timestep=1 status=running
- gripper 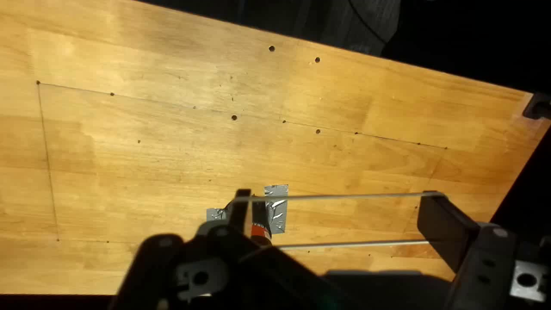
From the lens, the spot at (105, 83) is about 0.49 meters away.
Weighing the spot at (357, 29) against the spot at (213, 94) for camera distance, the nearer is the spot at (213, 94).
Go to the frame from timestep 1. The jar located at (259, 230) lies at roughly 0.61 meters from the camera.
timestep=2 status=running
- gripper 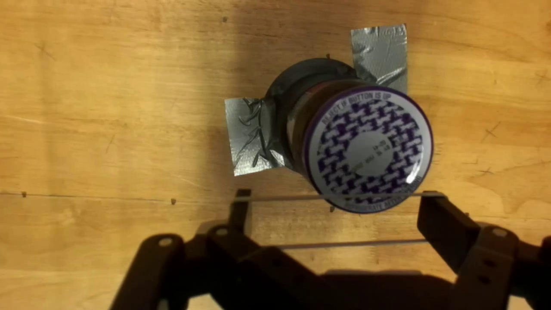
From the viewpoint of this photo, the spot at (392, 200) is 0.16 meters away.
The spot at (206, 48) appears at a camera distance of 0.27 meters.
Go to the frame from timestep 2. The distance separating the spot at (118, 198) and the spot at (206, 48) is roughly 0.16 meters.
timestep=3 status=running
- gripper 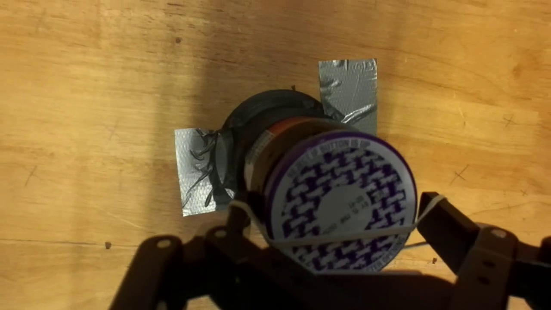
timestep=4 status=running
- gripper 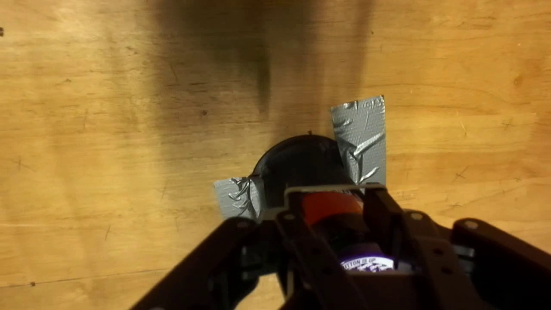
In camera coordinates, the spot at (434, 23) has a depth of 0.25 meters.
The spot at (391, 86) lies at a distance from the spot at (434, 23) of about 0.06 meters.
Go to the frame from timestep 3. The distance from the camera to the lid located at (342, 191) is 0.14 meters.
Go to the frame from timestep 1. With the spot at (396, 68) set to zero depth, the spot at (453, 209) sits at -0.43 meters.
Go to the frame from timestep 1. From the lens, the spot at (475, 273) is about 0.09 meters away.
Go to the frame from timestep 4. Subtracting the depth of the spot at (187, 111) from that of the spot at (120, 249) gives 0.05 meters.
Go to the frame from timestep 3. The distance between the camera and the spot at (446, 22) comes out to 0.25 meters.
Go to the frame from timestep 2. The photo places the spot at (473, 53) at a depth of 0.28 meters.
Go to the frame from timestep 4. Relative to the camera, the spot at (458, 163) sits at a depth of 0.32 meters.
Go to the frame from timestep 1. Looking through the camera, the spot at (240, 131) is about 0.57 meters away.
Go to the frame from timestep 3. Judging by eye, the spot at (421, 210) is 0.16 meters from the camera.
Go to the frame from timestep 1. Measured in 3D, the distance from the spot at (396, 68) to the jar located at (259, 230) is 0.39 meters.
